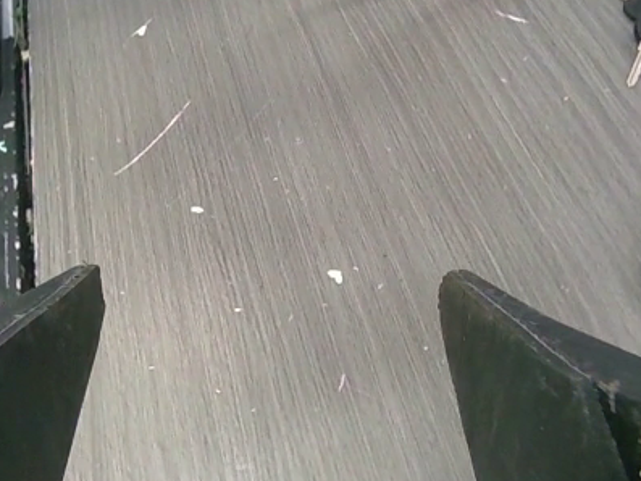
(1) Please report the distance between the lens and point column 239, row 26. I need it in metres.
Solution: 0.500
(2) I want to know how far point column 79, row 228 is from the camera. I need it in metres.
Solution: 0.429
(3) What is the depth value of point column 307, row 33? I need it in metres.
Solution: 0.487
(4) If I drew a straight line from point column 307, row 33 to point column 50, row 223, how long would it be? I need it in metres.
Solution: 0.240
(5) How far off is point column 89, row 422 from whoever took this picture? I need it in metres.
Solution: 0.365
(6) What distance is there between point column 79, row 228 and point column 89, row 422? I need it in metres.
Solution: 0.134
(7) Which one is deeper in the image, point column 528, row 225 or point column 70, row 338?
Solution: point column 528, row 225
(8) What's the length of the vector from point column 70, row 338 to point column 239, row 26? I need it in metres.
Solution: 0.421
